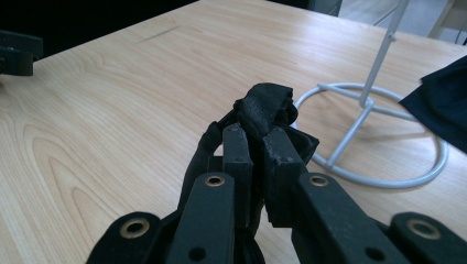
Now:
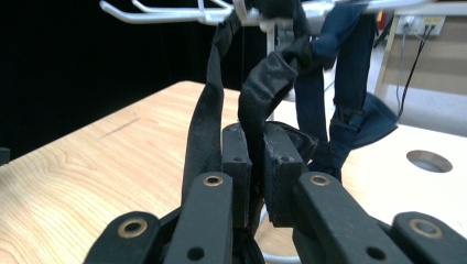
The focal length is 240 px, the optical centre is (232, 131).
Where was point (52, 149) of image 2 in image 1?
[85, 50]
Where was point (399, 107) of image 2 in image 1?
hidden
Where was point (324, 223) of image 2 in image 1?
on the gripper
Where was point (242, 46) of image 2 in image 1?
out of view
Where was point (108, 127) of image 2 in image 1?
[145, 32]
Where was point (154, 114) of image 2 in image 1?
[196, 24]
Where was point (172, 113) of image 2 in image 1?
[217, 24]
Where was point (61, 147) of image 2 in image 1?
[95, 49]
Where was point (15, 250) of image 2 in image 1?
[65, 143]
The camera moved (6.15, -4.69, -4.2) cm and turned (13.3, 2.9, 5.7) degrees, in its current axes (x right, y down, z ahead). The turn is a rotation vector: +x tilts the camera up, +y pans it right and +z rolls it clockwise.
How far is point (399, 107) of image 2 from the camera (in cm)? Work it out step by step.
Same point in image 1: hidden, so can't triangulate
Depth by eye ≈ 130.4 cm
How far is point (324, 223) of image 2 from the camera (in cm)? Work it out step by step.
Same point in image 1: it moves with the camera, so can't triangulate
Depth by eye ≈ 5.5 cm
